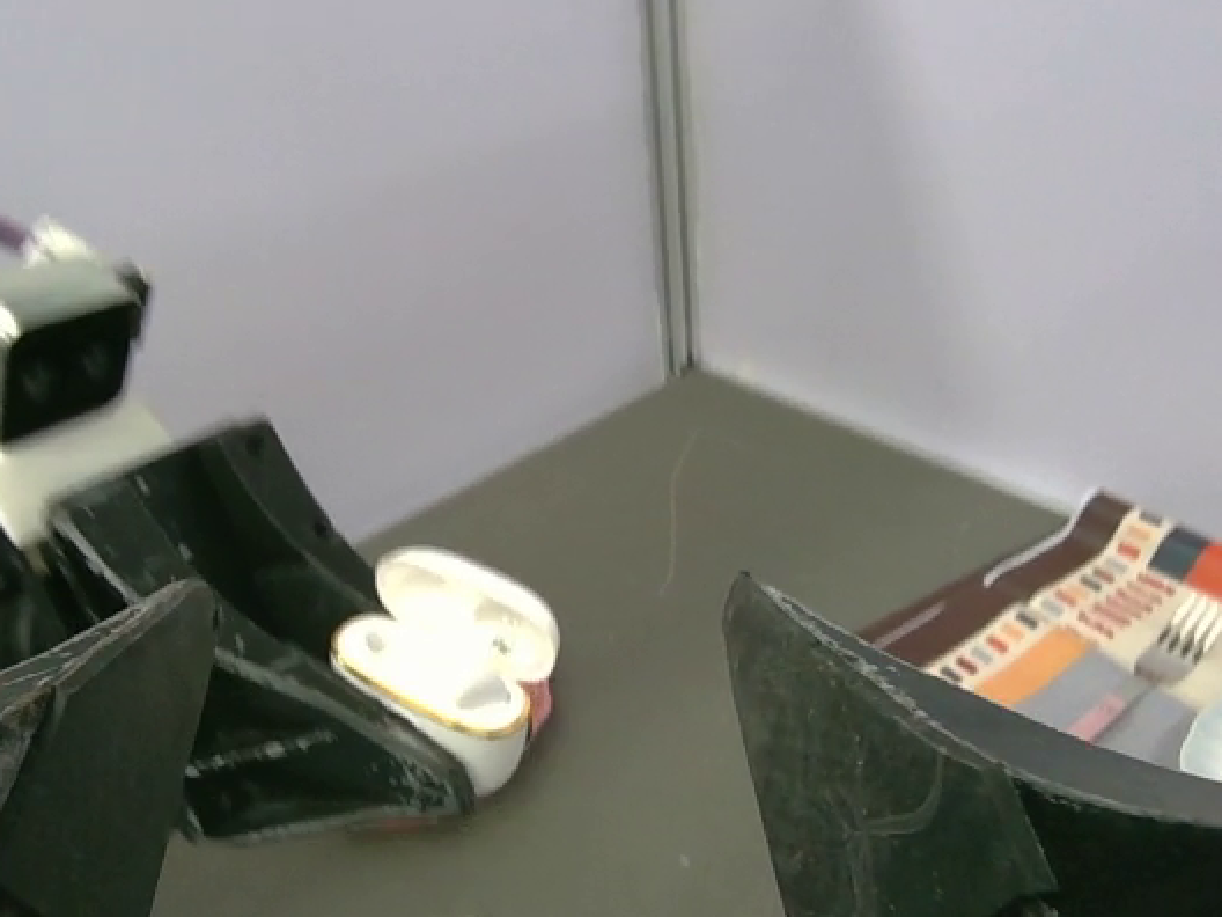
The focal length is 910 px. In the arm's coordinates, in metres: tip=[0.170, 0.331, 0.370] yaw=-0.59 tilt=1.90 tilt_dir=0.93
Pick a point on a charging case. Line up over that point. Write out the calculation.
Charging case: at (464, 644)
Spot straight below the gripper: below the image
Error right in the image ≈ -0.011 m
Error up in the image ≈ 0.056 m
Image right, in the arm's axes = (cos(yaw), sin(yaw)) = (cos(-0.59), sin(-0.59)) = (0.831, -0.556)
Image up, in the arm's axes = (-sin(yaw), cos(yaw)) = (0.556, 0.831)
Move = error right × image right + error up × image up = -0.011 × (0.831, -0.556) + 0.056 × (0.556, 0.831) = (0.022, 0.053) m
Goal = tip + move = (0.170, 0.331) + (0.022, 0.053) = (0.192, 0.384) m
Distance to move = √(0.022² + 0.053²) = 0.057 m
Already lined up (within 0.02 m)? 0.057 ≥ 0.02, so no
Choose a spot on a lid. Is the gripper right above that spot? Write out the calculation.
Lid: at (433, 589)
Spot straight below the gripper: below the image
Error right in the image ≈ -0.019 m
Error up in the image ≈ 0.069 m
Image right, in the arm's axes = (cos(yaw), sin(yaw)) = (cos(-0.59), sin(-0.59)) = (0.831, -0.556)
Image up, in the arm's axes = (-sin(yaw), cos(yaw)) = (0.556, 0.831)
Move = error right × image right + error up × image up = -0.019 × (0.831, -0.556) + 0.069 × (0.556, 0.831) = (0.023, 0.068) m
Goal = tip + move = (0.170, 0.331) + (0.023, 0.068) = (0.193, 0.399) m
Distance to move = √(0.023² + 0.068²) = 0.072 m
Lined up (within 0.02 m)? 0.072 ≥ 0.02, so no
